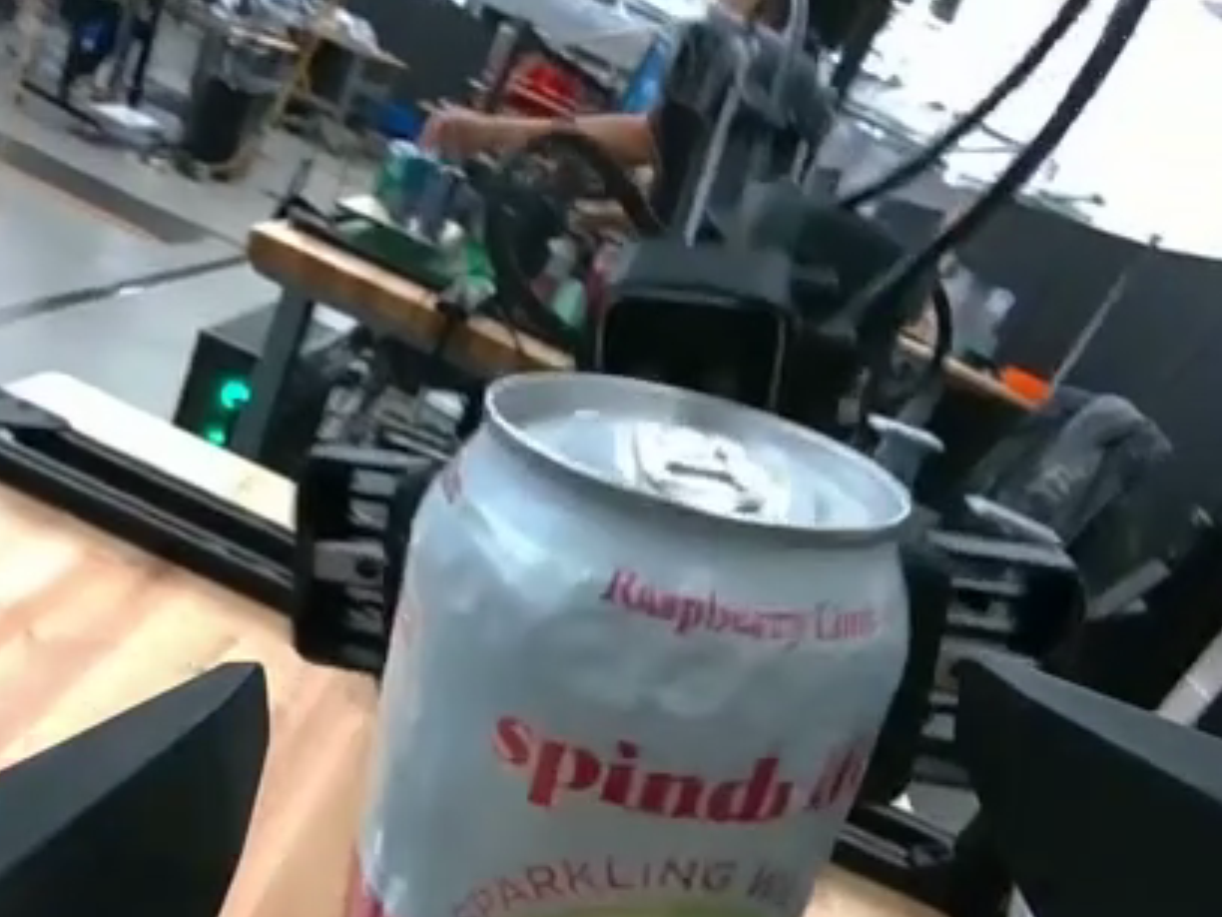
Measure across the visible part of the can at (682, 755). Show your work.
Actual size ~ 5.9 cm
Endpoints: (379, 707), (858, 784)
Size in pixels = sqrt((858 - 379)**2 + (784 - 707)**2) = 485 px
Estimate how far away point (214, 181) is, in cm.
528.3
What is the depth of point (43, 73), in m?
5.083
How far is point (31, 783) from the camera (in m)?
0.075
